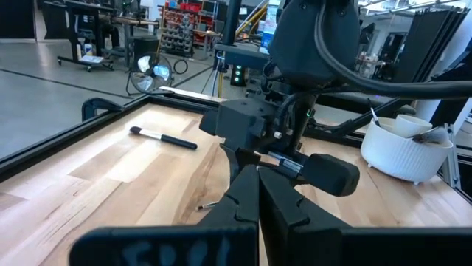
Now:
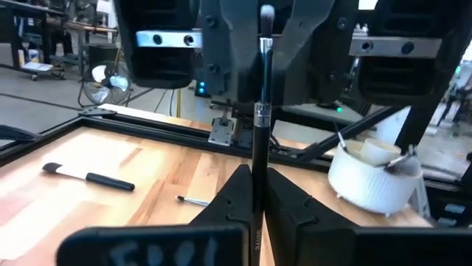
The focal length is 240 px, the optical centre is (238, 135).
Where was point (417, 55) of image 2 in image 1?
moved
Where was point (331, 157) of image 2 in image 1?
[363, 134]
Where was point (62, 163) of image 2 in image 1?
[142, 127]
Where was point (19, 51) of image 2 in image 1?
[77, 45]
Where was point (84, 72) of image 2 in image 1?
[130, 63]
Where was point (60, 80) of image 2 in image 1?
[110, 71]
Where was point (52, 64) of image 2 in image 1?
[103, 57]
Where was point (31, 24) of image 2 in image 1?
[86, 20]
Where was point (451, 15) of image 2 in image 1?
moved
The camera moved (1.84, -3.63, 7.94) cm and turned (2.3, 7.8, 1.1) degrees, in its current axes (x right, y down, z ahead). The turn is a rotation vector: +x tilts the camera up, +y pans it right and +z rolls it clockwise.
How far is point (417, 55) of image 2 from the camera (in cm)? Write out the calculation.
In image 1: it moved, so can't triangulate
Estimated depth ≈ 12.8 cm
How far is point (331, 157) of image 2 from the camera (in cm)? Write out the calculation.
In image 1: (363, 134)
Lens distortion: small
With the camera's turn undone = (363, 134) rotated by (-2.3, -7.8, -1.1) degrees = (324, 141)
Shift in y = 141 - 157 = -16 px
Pixels from centre = 141 - 135 = 6 px
Depth = (focal length · move down - pixels from centre · move ahead) / shift = (240 · (-3.63) - 6 · 7.94) / (-16) = (-871.2 - 47.64) / (-16) = -918.84 / (-16) = 57.4 cm
